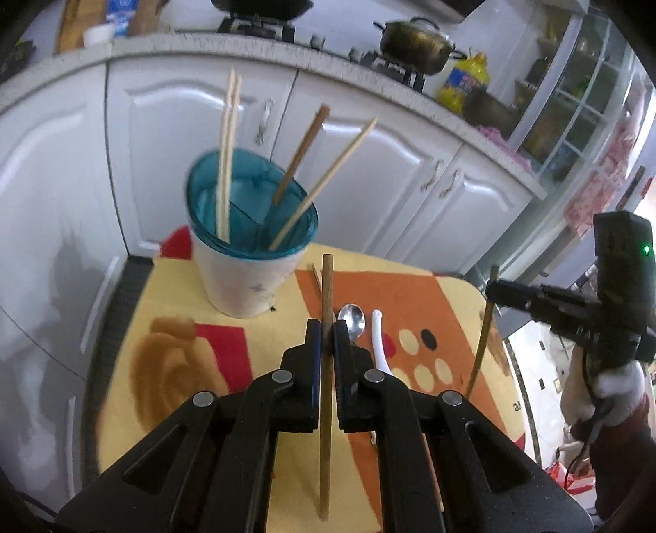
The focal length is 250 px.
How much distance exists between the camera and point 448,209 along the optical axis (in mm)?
704

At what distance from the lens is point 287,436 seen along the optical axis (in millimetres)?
199

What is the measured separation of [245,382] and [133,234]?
71.4cm

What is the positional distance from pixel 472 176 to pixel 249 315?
695mm

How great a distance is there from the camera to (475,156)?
0.556 m

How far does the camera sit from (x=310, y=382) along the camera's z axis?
7.9 centimetres

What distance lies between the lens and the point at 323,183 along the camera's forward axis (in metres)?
0.227

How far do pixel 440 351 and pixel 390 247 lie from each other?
1.732 ft

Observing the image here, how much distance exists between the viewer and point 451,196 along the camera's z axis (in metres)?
0.663

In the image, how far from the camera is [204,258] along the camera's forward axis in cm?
19.2

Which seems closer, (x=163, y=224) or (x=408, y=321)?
(x=408, y=321)

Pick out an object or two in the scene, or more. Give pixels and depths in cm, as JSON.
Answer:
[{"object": "table", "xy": [172, 287], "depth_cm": 25.6}]

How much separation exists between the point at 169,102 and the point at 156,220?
0.364m

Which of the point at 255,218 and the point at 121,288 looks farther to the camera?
the point at 121,288

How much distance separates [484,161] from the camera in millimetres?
567

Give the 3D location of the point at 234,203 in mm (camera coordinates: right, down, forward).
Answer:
(-92, -67, 241)

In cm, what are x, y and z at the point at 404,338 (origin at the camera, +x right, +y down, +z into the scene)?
(10.9, 9.5, 32.4)

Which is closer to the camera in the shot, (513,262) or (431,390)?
(431,390)
